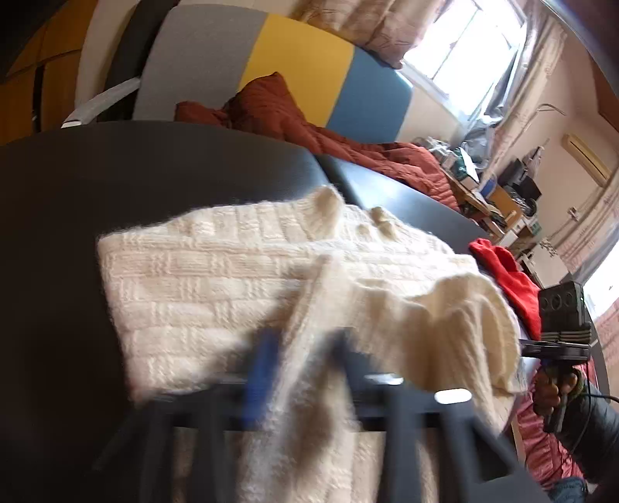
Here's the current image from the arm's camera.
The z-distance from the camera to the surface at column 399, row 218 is 37.1 cm.
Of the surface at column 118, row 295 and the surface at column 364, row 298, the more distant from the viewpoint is the surface at column 364, row 298.
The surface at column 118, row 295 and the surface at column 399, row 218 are 39.0 cm apart.
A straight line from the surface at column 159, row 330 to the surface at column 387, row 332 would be 14.4 cm long.
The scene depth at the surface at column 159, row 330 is 11.3 cm.
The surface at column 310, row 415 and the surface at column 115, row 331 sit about 12.6 cm from each other.
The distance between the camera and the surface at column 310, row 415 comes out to 10.7 cm.
